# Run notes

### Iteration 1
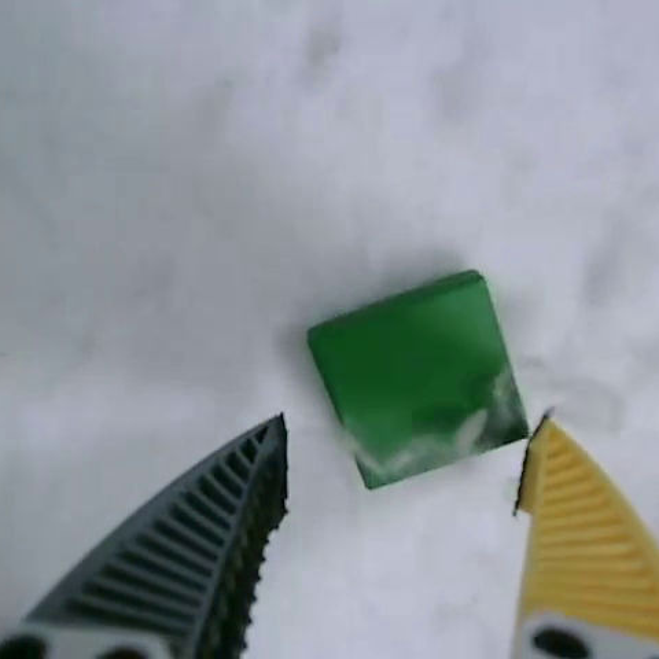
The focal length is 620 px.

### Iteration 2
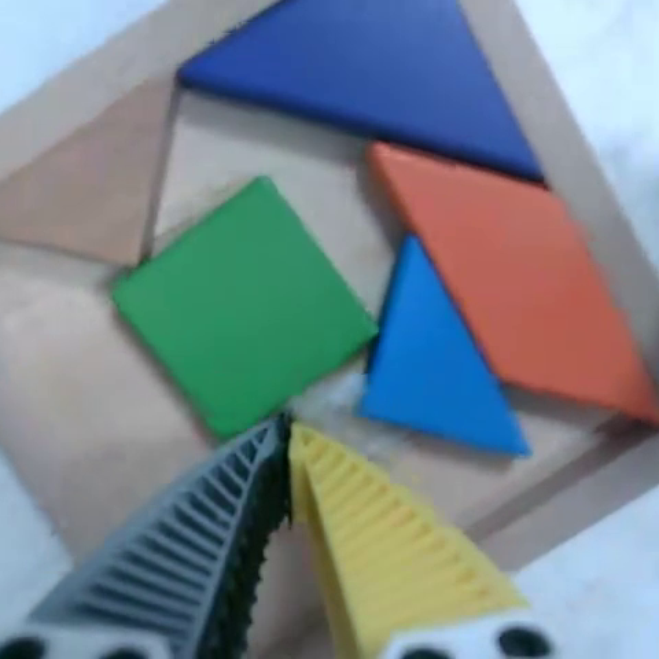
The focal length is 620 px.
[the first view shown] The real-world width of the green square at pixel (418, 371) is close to 3.5 centimeters.
